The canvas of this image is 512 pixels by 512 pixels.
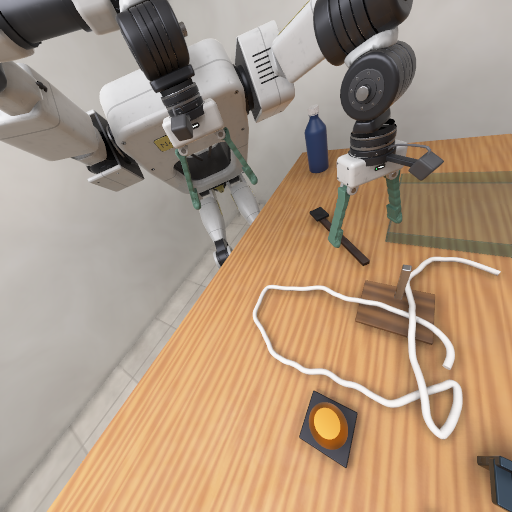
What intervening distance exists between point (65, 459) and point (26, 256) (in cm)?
106.0

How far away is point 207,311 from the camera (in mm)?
551

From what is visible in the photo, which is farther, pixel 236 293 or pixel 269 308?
pixel 236 293

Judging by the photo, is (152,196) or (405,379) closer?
(405,379)

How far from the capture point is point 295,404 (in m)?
0.36

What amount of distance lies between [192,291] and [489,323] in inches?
60.85

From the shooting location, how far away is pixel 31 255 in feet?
3.15

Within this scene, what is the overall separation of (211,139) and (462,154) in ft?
2.62

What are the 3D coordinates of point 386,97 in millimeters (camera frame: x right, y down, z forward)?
(161, -196, 262)

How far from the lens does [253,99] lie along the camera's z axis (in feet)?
2.17

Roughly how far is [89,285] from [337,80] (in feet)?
5.79

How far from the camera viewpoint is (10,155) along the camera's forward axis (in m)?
0.86

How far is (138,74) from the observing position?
0.58 m

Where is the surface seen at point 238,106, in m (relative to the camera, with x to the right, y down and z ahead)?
(-0.053, -0.454, 0.645)

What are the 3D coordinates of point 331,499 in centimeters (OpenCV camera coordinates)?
(10.1, 32.4, 28.2)

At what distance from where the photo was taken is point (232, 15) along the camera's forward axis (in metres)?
1.16

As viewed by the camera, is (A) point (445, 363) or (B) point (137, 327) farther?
(B) point (137, 327)

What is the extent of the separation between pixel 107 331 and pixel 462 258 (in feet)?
5.39

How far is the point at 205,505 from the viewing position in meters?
0.32

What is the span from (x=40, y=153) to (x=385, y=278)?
2.886ft

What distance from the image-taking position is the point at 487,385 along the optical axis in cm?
30.9

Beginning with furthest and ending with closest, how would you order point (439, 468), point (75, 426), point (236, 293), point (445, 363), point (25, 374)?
point (75, 426) → point (25, 374) → point (236, 293) → point (445, 363) → point (439, 468)

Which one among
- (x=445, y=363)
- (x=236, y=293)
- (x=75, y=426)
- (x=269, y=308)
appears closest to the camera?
(x=445, y=363)
